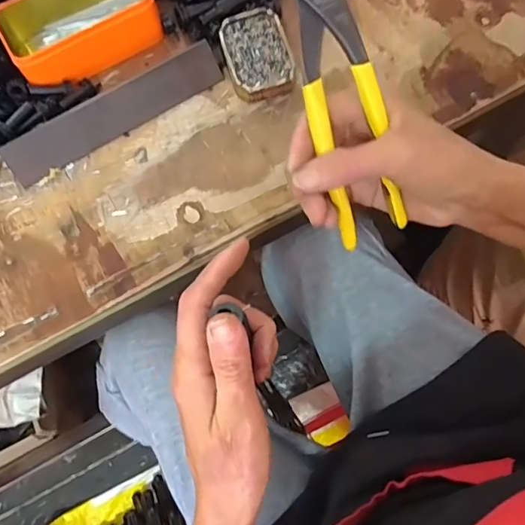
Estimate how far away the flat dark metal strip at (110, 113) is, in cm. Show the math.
Opposite edges: (10, 170), (215, 57)
True span ≈ 22.1 cm
Span in pixels = √((215 - 10)² + (170 - 57)²) = 234 px
Focal length ≈ 470 px
Depth = focal length × true span / span in pixels = 470 × 22.1 / 234 = 44.4 cm
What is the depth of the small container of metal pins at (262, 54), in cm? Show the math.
Opposite edges: (245, 11), (271, 97)
True span ≈ 8.7 cm
Span in pixels = √((271 - 245)² + (97 - 11)²) = 90 px
Depth = focal length × true span / span in pixels = 470 × 8.7 / 90 = 45.4 cm
